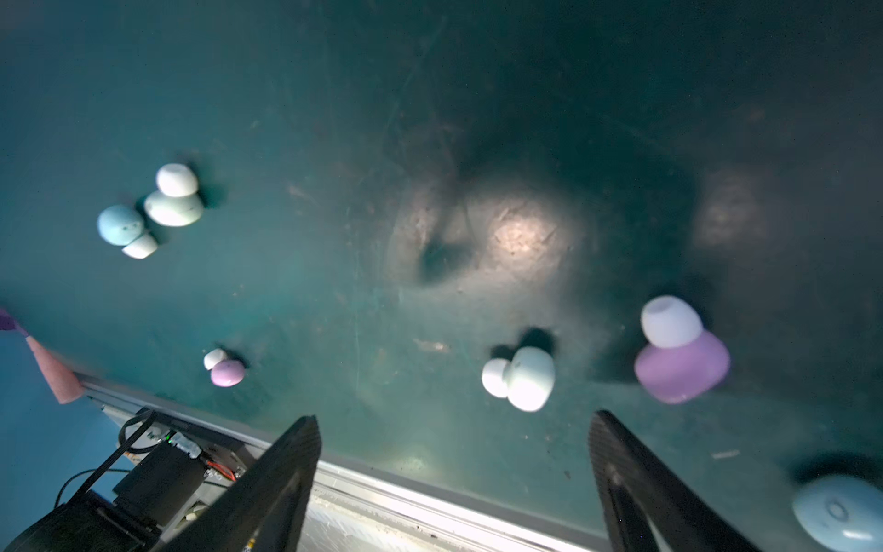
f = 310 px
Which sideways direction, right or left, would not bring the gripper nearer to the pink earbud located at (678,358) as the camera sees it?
Left
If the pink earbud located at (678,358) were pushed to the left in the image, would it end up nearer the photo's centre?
Yes
